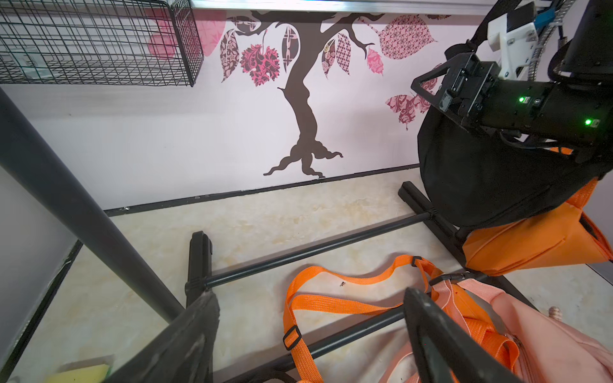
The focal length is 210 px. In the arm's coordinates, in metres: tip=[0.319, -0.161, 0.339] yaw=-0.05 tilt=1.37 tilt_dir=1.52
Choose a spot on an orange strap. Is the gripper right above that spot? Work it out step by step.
Orange strap: pixel (303, 302)
Going straight down, the gripper lands: below the picture
Gap right in the picture: about 0.003 m
Gap up in the picture: about 0.138 m
Picture right, in the arm's axes = (cos(yaw), sin(yaw)) = (cos(-0.05), sin(-0.05)) = (0.999, -0.050)
Picture up, in the arm's axes = (-sin(yaw), cos(yaw)) = (0.050, 0.999)
Move = gap right * picture right + gap up * picture up = 0.003 * (0.999, -0.050) + 0.138 * (0.050, 0.999) = (0.010, 0.138) m
Goal = tip + move = (0.319, -0.161) + (0.010, 0.138) = (0.329, -0.023) m
Length of the move = sqrt(0.010^2 + 0.138^2) = 0.138 m
Lined up (within 0.02 m)? 0.138 >= 0.02, so no
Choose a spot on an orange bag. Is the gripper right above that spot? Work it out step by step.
Orange bag: pixel (548, 240)
Going straight down, the gripper lands: below the picture
Gap right in the picture: about 0.344 m
Gap up in the picture: about 0.147 m
Picture right, in the arm's axes = (cos(yaw), sin(yaw)) = (cos(-0.05), sin(-0.05)) = (0.999, -0.050)
Picture up, in the arm's axes = (-sin(yaw), cos(yaw)) = (0.050, 0.999)
Move = gap right * picture right + gap up * picture up = 0.344 * (0.999, -0.050) + 0.147 * (0.050, 0.999) = (0.351, 0.130) m
Goal = tip + move = (0.319, -0.161) + (0.351, 0.130) = (0.670, -0.031) m
Length of the move = sqrt(0.351^2 + 0.130^2) = 0.374 m
Lined up (within 0.02 m)? 0.374 >= 0.02, so no
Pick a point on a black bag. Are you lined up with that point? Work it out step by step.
Black bag: pixel (492, 184)
Going straight down, the gripper lands: below the picture
Gap right in the picture: about 0.291 m
Gap up in the picture: about 0.219 m
Picture right, in the arm's axes = (cos(yaw), sin(yaw)) = (cos(-0.05), sin(-0.05)) = (0.999, -0.050)
Picture up, in the arm's axes = (-sin(yaw), cos(yaw)) = (0.050, 0.999)
Move = gap right * picture right + gap up * picture up = 0.291 * (0.999, -0.050) + 0.219 * (0.050, 0.999) = (0.302, 0.204) m
Goal = tip + move = (0.319, -0.161) + (0.302, 0.204) = (0.621, 0.043) m
Length of the move = sqrt(0.302^2 + 0.204^2) = 0.364 m
Lined up (within 0.02 m)? 0.364 >= 0.02, so no
